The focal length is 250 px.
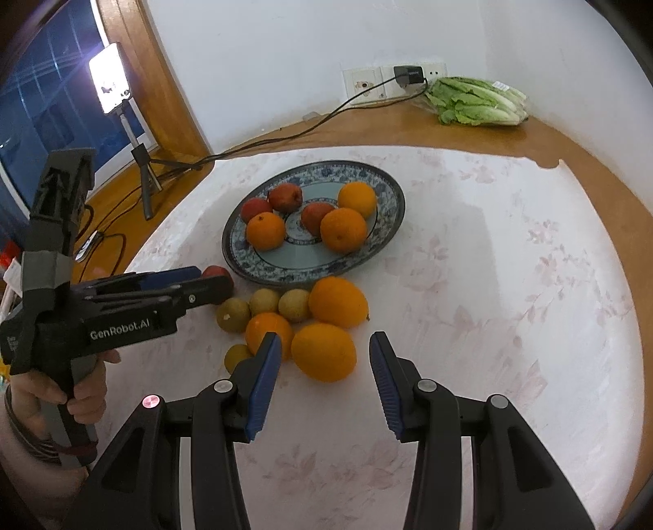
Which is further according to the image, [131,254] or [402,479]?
[131,254]

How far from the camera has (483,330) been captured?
14.1 centimetres

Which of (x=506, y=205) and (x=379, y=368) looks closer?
(x=379, y=368)

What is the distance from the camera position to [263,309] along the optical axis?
0.173m

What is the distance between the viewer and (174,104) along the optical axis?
0.360 metres

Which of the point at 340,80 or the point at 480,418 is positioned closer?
the point at 480,418

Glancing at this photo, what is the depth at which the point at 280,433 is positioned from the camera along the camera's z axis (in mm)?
133

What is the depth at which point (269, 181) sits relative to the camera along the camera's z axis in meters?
0.279

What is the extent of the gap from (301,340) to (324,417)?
51mm

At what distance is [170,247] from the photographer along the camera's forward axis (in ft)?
0.936

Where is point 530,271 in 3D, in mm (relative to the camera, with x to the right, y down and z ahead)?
(162, -2, 151)

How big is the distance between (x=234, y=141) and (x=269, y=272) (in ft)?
1.424

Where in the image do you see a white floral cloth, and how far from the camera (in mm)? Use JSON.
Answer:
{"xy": [489, 285], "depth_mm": 157}

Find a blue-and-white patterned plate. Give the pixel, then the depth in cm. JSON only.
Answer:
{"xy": [285, 278], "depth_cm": 19.4}

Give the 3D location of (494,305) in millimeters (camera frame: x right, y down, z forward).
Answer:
(118, 22, 148)

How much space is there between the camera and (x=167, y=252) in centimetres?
28.0

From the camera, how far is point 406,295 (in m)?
0.172

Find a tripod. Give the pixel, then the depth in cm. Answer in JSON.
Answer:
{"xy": [143, 163], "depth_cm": 37.0}

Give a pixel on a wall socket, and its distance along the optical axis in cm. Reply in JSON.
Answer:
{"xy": [390, 89], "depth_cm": 45.0}

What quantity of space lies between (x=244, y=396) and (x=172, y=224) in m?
0.338

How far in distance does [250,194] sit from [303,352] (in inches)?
7.98
